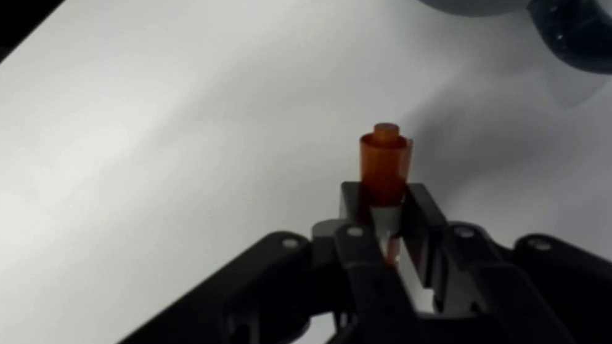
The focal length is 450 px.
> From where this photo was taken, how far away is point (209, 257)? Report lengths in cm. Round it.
approx. 22 cm
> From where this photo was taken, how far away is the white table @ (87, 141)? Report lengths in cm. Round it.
approx. 22 cm
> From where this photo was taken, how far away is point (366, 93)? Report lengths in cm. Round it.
approx. 21 cm
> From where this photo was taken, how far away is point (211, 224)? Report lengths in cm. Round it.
approx. 22 cm
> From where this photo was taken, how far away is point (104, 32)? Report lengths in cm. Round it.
approx. 21 cm
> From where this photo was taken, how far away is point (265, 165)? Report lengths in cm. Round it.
approx. 21 cm
